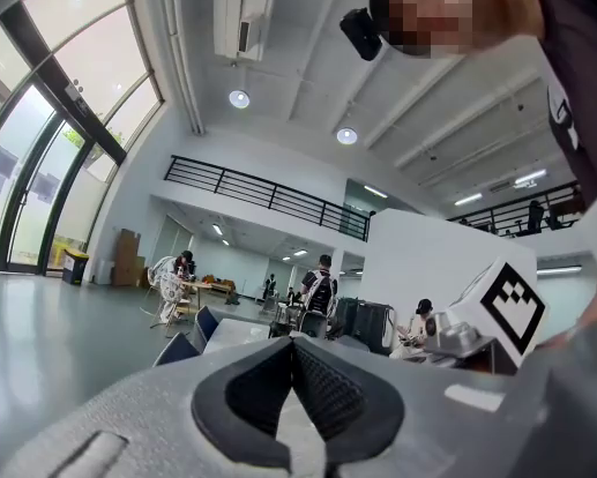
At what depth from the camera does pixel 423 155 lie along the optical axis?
464.7cm

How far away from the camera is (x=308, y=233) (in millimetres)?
4674

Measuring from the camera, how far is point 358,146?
5459 millimetres

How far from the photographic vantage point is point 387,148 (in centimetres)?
505.4

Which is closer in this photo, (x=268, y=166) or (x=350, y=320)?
(x=350, y=320)

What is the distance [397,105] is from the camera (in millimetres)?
3633

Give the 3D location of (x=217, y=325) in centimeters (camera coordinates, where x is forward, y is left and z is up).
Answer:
(95.2, 50.6, -53.3)

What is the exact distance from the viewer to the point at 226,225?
524.8 cm

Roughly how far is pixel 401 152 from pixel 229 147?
17.388 feet

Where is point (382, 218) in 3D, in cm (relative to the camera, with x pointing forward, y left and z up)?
(461.1, -233.8, 58.6)

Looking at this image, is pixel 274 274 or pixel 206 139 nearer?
pixel 206 139

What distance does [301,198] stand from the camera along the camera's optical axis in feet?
15.741

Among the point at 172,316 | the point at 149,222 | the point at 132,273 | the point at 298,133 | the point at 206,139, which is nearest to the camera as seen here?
the point at 172,316

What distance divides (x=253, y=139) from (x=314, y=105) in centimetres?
199.7

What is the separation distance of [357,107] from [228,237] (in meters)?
5.845

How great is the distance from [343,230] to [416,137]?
3.578 meters

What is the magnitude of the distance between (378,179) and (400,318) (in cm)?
432.9

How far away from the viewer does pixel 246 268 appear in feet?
21.807

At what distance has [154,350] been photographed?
4.340ft

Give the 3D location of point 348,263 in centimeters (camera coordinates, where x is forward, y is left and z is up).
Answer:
(561.7, -164.4, -80.9)

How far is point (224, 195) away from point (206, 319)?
3977 millimetres

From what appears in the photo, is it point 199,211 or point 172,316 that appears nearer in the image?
point 172,316

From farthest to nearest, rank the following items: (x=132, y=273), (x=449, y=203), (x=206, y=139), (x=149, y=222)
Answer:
(x=449, y=203)
(x=206, y=139)
(x=149, y=222)
(x=132, y=273)
